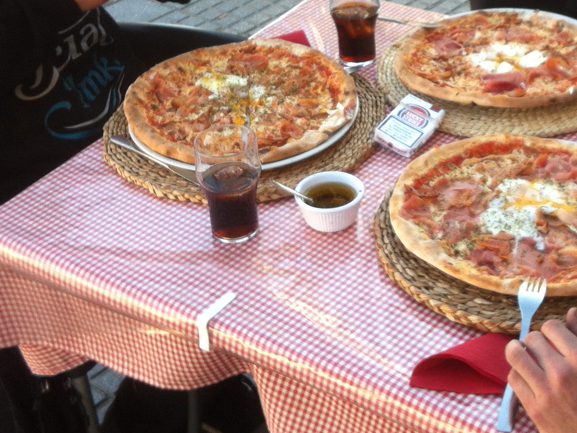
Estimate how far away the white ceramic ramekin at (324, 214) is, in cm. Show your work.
Opposite edges: (293, 197), (361, 197)
Real span across the view ≈ 13.1 cm
Apparent span = 361 − 293 = 68 px
Focal length ≈ 1020 px
Depth = focal length × real span ÷ apparent span = 1020 × 13.1 ÷ 68 = 196.5 cm
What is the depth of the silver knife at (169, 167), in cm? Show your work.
Opposite edges: (109, 135), (199, 181)
Real span across the view ≈ 22.1 cm
Apparent span = √((199 − 109)² + (181 − 135)²) = 101 px
Depth = focal length × real span ÷ apparent span = 1020 × 22.1 ÷ 101 = 223.2 cm
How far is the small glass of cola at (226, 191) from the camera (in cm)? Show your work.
Opposite edges: (222, 125), (237, 243)
Real span across the view ≈ 22.5 cm
Apparent span = √((237 − 222)² + (243 − 125)²) = 119 px
Depth = focal length × real span ÷ apparent span = 1020 × 22.5 ÷ 119 = 192.9 cm
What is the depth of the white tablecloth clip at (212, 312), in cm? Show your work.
Opposite edges: (229, 291), (201, 350)
Real span across the view ≈ 11.3 cm
Apparent span = √((229 − 201)² + (350 − 291)²) = 65 px
Depth = focal length × real span ÷ apparent span = 1020 × 11.3 ÷ 65 = 177.3 cm
